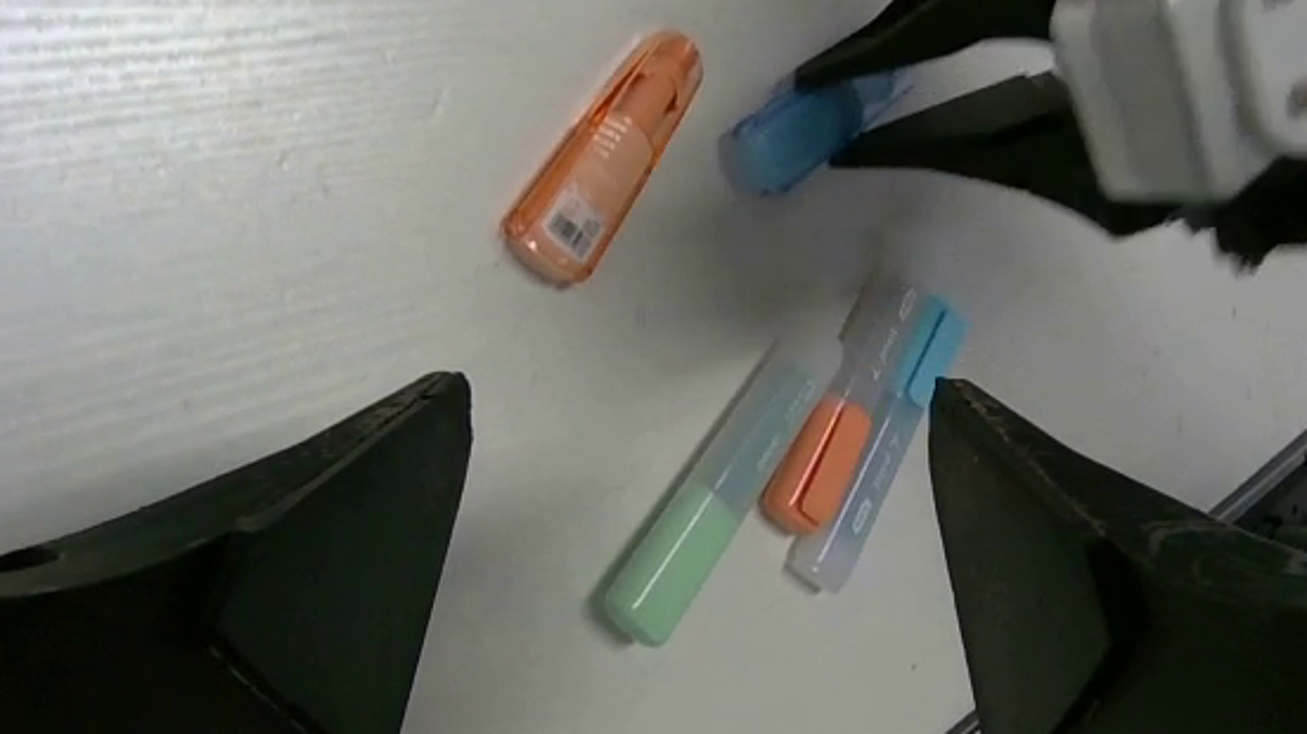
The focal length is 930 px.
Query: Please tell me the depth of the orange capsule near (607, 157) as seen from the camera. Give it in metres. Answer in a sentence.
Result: The orange capsule near (607, 157) has a depth from the camera of 0.261 metres.
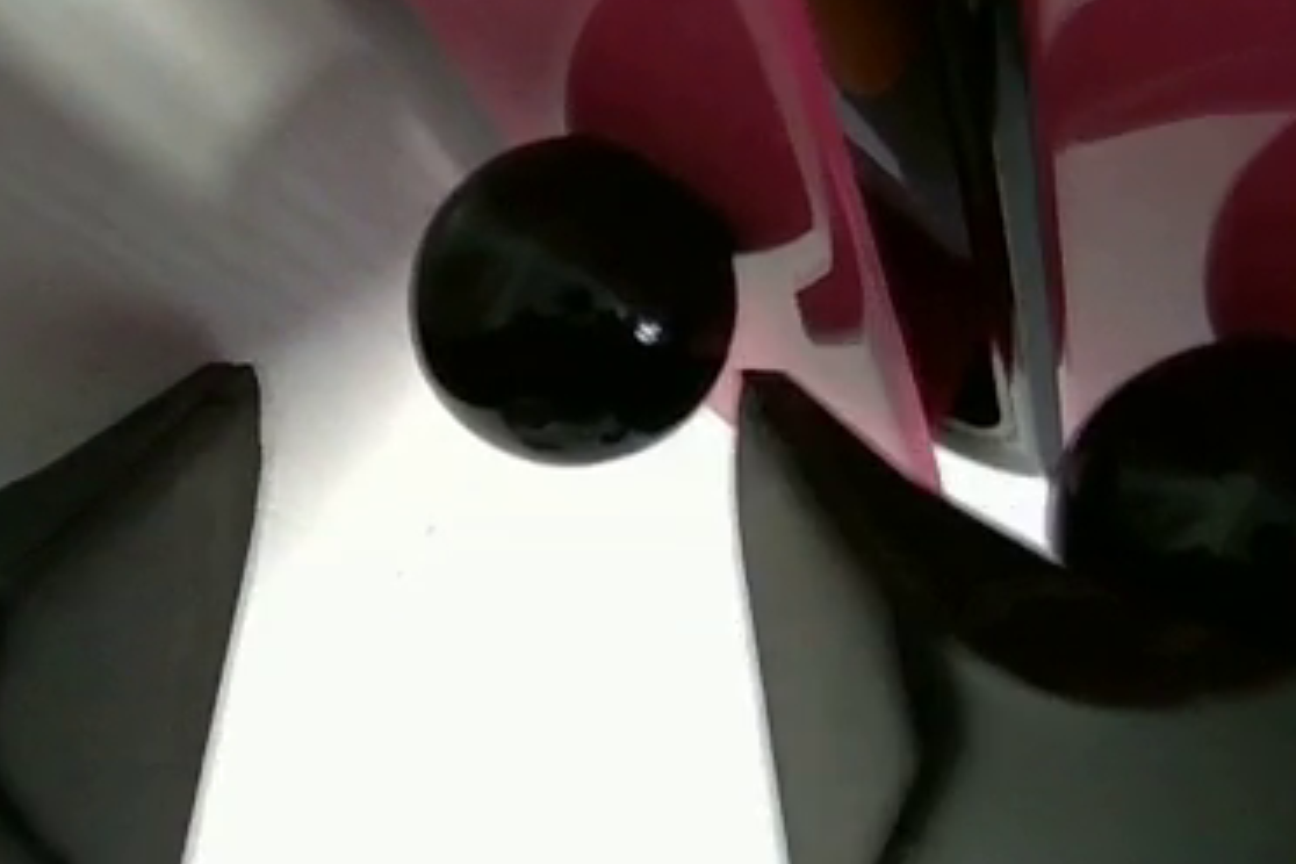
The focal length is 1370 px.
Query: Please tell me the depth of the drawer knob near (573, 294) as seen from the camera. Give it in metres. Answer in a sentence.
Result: The drawer knob near (573, 294) has a depth from the camera of 0.117 metres.
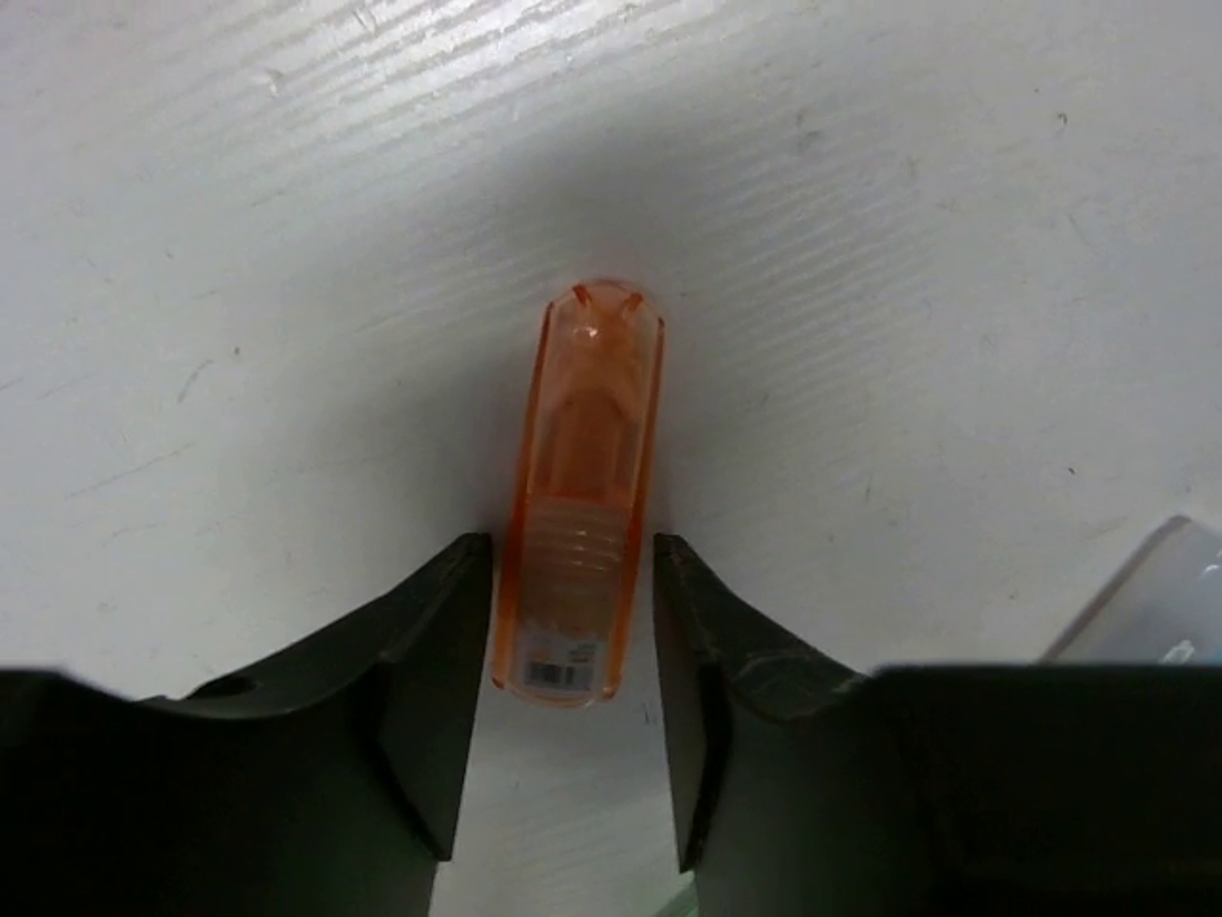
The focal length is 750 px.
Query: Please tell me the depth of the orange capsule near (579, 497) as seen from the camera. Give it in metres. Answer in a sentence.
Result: The orange capsule near (579, 497) has a depth from the camera of 0.135 metres.
